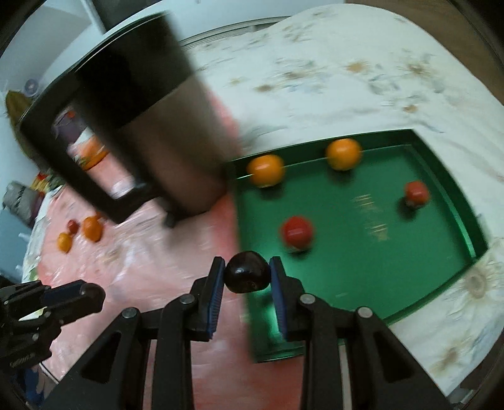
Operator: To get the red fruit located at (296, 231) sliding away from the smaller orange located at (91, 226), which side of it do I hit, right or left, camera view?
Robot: Left
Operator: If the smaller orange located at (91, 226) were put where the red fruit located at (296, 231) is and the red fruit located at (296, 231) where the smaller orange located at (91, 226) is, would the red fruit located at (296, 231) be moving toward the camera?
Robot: No
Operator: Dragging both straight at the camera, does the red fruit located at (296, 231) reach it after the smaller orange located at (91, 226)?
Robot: No
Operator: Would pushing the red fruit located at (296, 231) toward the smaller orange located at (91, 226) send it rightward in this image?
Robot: No
